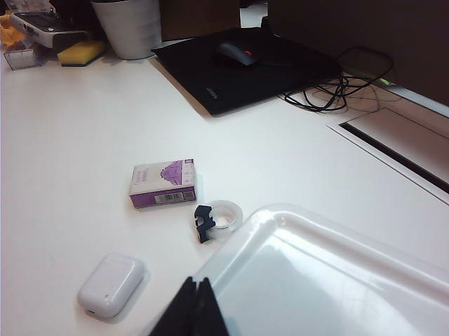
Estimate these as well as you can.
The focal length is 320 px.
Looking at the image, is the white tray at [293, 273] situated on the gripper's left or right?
Right

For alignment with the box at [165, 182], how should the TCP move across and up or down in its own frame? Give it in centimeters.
Left 6.8 centimeters; down 12.4 centimeters

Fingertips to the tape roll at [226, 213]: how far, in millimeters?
247 millimeters

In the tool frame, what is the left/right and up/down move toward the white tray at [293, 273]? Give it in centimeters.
Right 6.4 centimeters; down 14.7 centimeters

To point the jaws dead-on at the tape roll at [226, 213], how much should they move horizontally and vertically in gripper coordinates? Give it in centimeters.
Right 0.3 centimeters; down 14.0 centimeters

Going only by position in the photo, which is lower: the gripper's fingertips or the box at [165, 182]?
The gripper's fingertips

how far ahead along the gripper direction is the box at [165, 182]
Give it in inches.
9.4 inches

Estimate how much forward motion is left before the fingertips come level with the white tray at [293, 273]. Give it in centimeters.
13.2 centimeters

